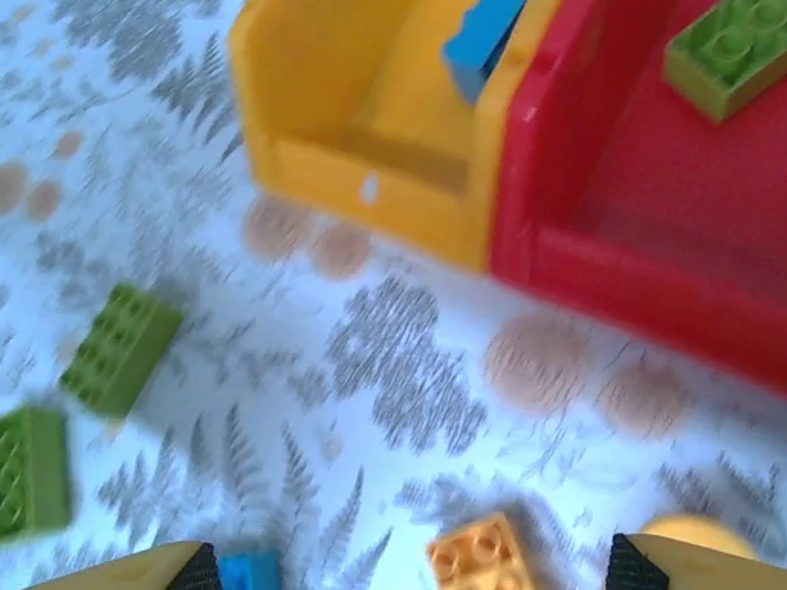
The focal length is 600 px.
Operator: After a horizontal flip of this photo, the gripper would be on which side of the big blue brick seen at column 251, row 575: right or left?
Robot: left
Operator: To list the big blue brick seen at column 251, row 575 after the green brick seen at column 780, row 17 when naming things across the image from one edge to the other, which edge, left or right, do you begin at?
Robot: right
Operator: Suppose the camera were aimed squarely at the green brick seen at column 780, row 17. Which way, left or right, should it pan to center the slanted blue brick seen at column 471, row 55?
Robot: left
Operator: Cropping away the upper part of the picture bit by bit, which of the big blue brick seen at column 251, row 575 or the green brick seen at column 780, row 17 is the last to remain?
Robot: the big blue brick
